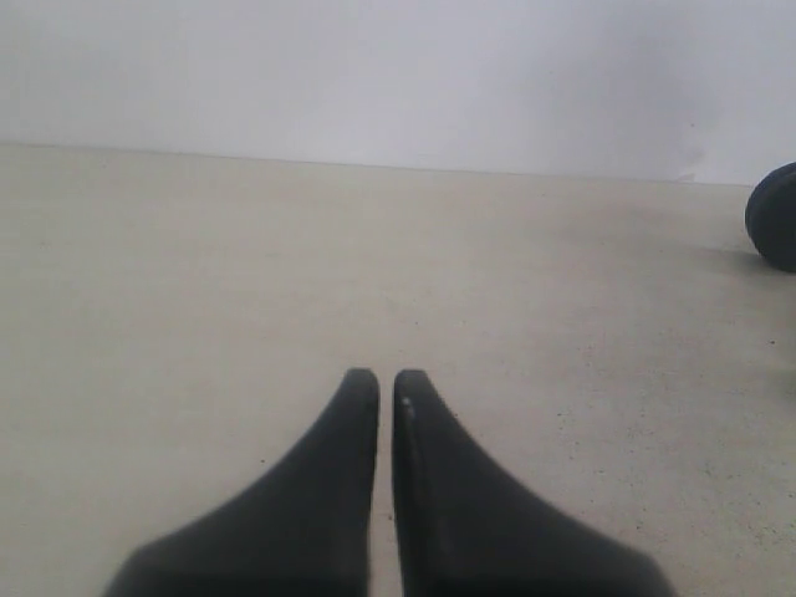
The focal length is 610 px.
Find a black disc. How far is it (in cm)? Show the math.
Position in the image: (779, 215)
Opposite edges: (770, 173), (770, 265)
Apparent size = 265 - 173 = 92 px
Actual size ≈ 6.9 cm
Depth = focal length · actual size / apparent size = 610 · 6.9 / 92 = 45.8 cm
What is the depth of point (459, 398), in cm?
34.2
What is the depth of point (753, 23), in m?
0.54
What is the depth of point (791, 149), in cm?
59.9
